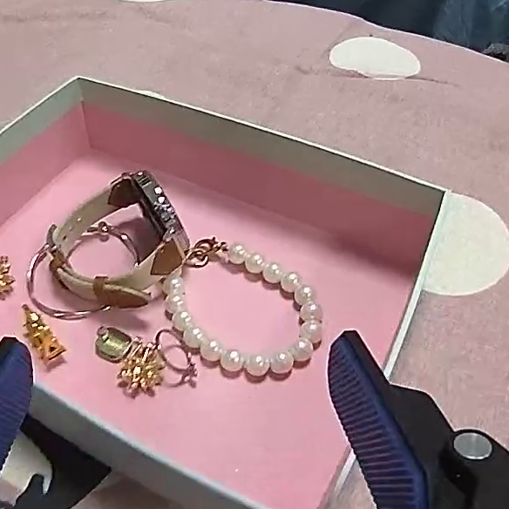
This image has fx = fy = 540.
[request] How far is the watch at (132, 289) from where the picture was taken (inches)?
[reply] 8.5 inches.
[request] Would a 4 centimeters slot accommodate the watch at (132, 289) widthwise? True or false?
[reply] False.
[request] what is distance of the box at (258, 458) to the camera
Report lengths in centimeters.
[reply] 17.8 centimeters.
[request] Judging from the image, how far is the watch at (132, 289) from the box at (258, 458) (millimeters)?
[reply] 84 millimeters.
